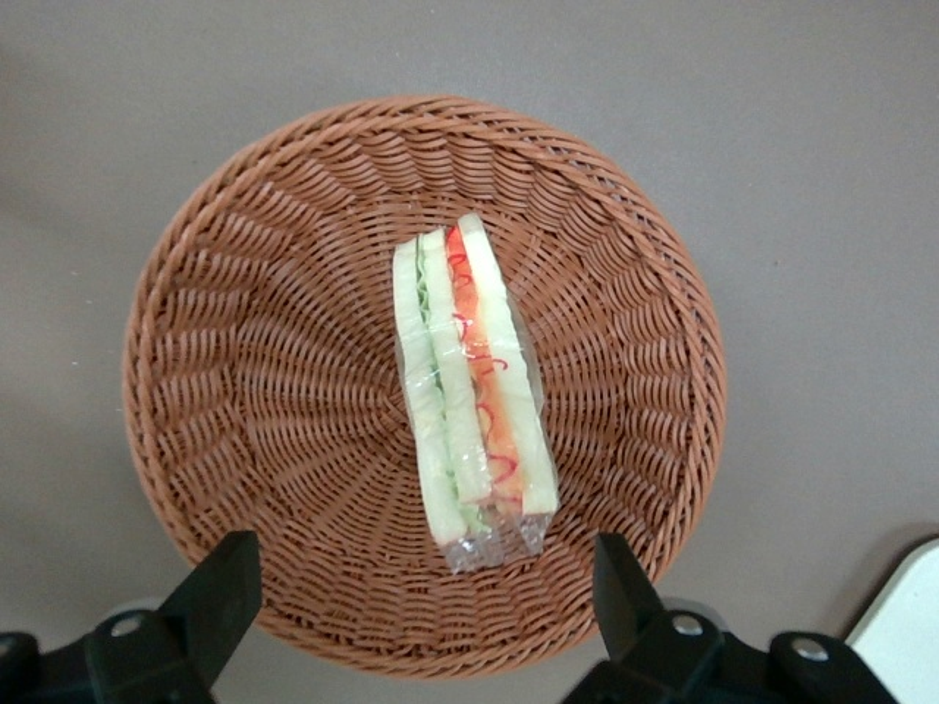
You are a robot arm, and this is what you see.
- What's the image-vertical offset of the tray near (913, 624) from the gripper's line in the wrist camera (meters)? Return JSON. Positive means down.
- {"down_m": 0.138}
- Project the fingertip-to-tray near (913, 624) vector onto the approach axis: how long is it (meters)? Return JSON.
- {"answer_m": 0.161}
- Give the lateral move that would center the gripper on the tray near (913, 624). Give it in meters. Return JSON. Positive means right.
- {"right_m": 0.281}
